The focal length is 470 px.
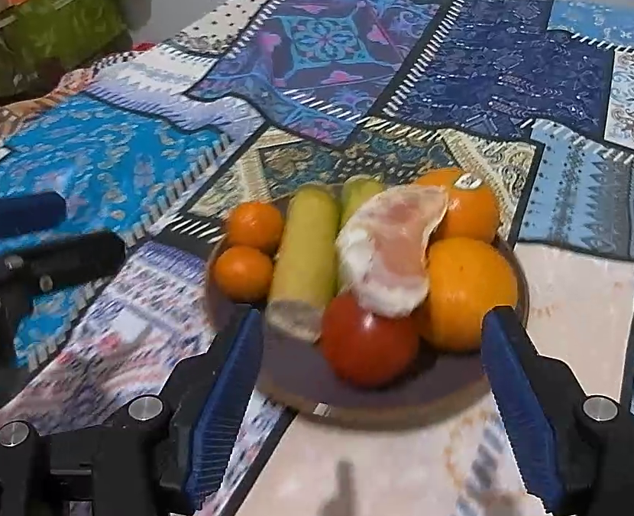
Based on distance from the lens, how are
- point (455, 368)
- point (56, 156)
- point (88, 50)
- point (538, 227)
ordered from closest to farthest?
1. point (455, 368)
2. point (538, 227)
3. point (56, 156)
4. point (88, 50)

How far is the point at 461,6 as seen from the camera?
50.2 cm

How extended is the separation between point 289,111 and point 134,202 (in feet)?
0.553

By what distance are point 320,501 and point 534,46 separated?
45.8 cm

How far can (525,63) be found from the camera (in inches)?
16.11

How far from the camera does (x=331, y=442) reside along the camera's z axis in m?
0.230

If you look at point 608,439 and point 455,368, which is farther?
point 455,368

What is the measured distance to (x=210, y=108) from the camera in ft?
1.392

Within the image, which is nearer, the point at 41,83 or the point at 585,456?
the point at 585,456

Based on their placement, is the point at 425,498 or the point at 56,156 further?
the point at 56,156

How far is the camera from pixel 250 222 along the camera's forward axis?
0.939 feet

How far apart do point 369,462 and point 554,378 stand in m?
0.159

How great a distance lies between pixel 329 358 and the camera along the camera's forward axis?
0.750ft

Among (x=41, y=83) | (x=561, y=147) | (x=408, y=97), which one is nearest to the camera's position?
(x=561, y=147)

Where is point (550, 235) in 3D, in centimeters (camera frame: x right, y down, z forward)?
(16.2, -1.3, 30.0)

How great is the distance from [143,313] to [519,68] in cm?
40.1

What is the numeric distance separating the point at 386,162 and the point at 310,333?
7.17 inches

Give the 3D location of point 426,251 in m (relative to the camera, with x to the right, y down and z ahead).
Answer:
(0.059, -0.003, 0.250)

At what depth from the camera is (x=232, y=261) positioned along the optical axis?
0.268 metres

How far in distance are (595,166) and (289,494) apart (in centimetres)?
33.8

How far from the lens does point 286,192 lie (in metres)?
0.368

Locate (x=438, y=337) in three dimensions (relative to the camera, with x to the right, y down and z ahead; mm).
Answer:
(62, 42, 236)

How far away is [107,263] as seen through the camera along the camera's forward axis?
16.5cm
